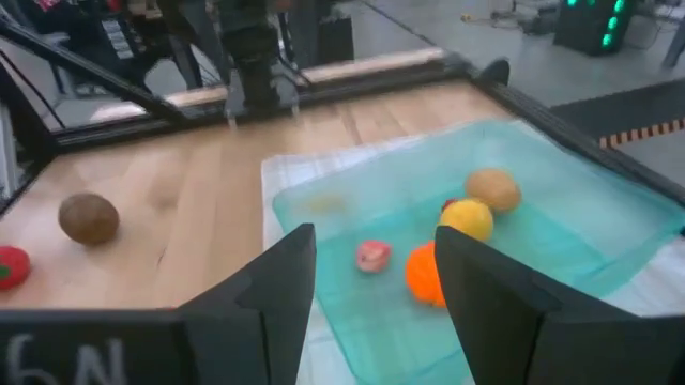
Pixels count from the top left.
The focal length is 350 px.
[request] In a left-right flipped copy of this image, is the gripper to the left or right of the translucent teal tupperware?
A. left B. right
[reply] B.
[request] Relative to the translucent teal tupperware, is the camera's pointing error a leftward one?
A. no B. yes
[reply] B.
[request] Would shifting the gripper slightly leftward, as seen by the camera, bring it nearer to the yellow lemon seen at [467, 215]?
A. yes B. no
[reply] B.
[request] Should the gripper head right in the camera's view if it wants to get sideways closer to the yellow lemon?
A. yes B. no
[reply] A.
